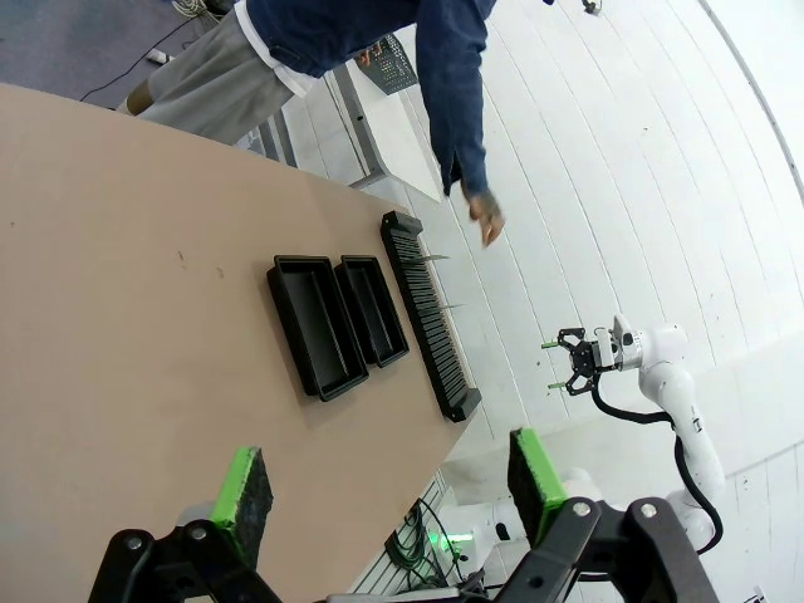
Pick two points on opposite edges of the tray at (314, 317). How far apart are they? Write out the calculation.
Physical span: about 18.9 cm
Opposite edges: (293, 257), (341, 393)
Span in the image = sqrt((341 - 293)^2 + (393 - 257)^2) = 144 px
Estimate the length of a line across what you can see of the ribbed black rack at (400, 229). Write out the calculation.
Physical span: about 47.4 cm
Opposite edges: (394, 213), (465, 417)
Span in the image = sqrt((465 - 394)^2 + (417 - 213)^2) = 216 px
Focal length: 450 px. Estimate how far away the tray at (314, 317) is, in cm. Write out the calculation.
Depth = focal length * physical span / span in the image = 450 * 18.9 / 144 = 59.1 cm
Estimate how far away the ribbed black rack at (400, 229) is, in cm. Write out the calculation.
Depth = focal length * physical span / span in the image = 450 * 47.4 / 216 = 98.8 cm
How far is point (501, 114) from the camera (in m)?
2.071
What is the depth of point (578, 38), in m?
1.884
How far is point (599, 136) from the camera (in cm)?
190.8
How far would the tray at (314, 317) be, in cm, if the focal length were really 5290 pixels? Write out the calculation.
Depth = focal length * physical span / span in the image = 5290 * 18.9 / 144 = 694.3 cm
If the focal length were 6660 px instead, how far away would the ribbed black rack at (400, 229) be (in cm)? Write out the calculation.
Depth = focal length * physical span / span in the image = 6660 * 47.4 / 216 = 1461.5 cm
